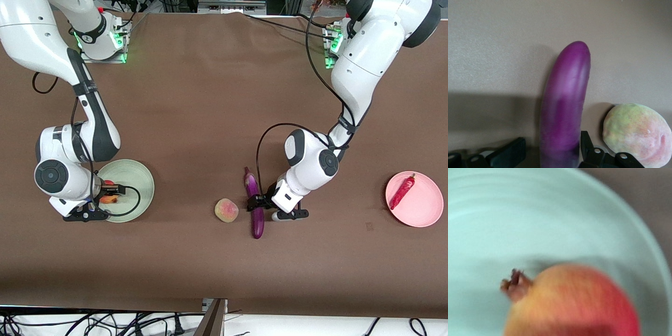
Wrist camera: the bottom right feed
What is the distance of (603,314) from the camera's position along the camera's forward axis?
0.570ft

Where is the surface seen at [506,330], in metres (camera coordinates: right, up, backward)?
(-0.031, -0.044, -0.192)

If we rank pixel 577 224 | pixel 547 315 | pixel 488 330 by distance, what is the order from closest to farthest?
pixel 547 315
pixel 577 224
pixel 488 330

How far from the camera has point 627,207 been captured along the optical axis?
0.196m

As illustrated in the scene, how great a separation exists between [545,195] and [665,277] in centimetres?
9.2

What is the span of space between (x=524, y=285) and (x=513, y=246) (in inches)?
1.38

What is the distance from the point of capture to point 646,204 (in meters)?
0.213

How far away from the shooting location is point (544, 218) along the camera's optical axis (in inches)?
8.16

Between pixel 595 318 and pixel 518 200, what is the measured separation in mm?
84

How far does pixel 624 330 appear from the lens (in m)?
0.175

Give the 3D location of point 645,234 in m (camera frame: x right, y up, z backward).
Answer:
(0.052, 0.011, -0.202)

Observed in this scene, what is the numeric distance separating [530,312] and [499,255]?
2.03 inches

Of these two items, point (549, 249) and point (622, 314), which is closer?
point (622, 314)

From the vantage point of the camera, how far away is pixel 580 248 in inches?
8.45

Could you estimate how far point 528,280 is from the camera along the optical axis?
191 mm

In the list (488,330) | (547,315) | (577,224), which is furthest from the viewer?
(488,330)

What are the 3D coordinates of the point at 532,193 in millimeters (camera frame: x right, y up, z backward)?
(-17, 36, -199)

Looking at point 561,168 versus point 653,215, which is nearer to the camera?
point 561,168

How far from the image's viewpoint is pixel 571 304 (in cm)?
17.4

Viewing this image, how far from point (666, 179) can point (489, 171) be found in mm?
111

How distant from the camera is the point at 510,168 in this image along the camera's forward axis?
18.9 cm

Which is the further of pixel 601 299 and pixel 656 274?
pixel 656 274

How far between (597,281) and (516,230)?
0.062m
